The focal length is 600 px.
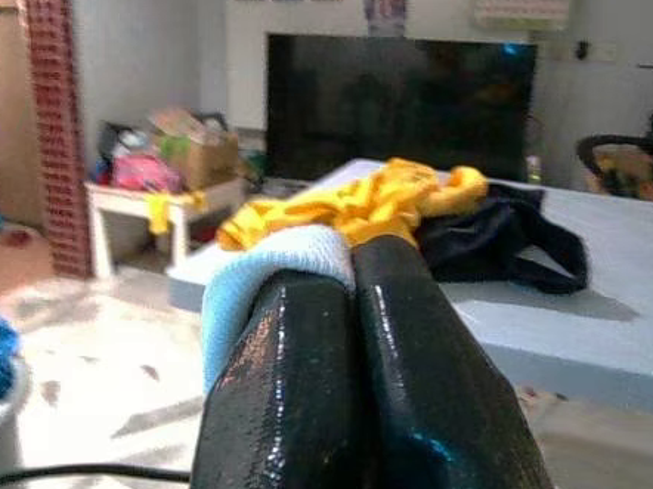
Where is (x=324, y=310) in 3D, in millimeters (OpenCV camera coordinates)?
(0, 8, 72)

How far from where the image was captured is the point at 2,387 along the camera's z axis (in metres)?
0.82

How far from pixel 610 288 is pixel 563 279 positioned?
0.08 m

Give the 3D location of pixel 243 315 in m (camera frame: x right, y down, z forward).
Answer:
(-0.011, 0.009, 0.076)

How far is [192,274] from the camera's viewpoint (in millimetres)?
777

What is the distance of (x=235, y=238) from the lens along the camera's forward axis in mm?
874

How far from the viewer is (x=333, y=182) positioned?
1234mm

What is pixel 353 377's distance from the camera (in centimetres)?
6.5

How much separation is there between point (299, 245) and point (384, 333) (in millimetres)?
18

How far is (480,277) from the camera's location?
2.573 ft

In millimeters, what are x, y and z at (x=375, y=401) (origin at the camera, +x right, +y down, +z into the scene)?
(5, 17, 63)

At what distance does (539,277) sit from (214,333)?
2.406ft

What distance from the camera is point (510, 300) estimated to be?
721 mm

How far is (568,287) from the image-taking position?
0.74 m

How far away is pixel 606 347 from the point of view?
0.62 m
